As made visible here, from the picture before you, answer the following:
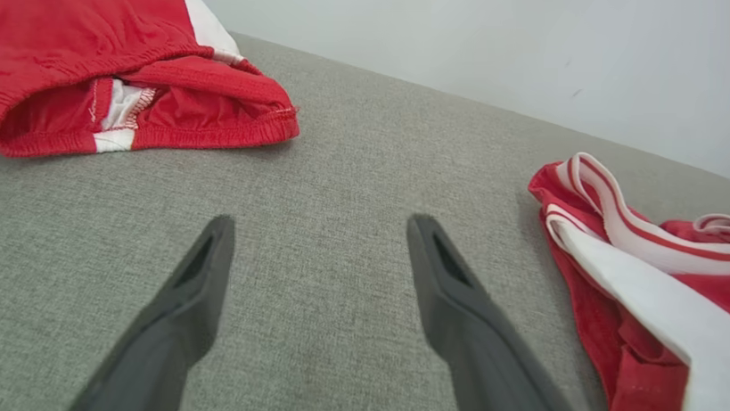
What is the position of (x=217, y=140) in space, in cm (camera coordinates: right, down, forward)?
(-8.0, -3.5, 22.8)

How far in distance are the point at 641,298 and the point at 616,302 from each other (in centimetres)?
2.5

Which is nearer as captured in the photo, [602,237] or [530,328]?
[530,328]

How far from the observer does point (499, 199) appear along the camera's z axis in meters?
0.272

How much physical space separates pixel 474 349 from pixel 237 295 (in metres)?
0.121

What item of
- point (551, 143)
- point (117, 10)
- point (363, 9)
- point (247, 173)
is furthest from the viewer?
point (363, 9)

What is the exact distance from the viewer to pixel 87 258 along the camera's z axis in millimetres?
163

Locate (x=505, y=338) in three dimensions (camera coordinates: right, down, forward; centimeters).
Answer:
(2.2, 2.1, 7.3)

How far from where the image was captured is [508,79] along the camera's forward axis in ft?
1.951

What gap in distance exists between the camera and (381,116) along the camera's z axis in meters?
0.320

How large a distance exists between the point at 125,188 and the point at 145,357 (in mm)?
152

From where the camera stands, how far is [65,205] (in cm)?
17.8

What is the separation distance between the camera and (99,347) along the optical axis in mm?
144

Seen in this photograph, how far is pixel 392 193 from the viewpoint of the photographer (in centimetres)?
24.6

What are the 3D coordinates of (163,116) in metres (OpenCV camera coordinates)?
(-0.111, -0.049, 0.227)

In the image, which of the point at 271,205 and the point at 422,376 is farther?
the point at 271,205

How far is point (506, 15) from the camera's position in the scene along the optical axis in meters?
0.548

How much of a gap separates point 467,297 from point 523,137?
0.321m

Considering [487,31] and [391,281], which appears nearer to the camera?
[391,281]

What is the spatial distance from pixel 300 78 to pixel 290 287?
20.7cm

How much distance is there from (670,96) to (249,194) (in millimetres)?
620

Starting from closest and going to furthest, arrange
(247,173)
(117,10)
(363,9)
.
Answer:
(247,173)
(117,10)
(363,9)

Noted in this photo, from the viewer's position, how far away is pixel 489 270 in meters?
0.222
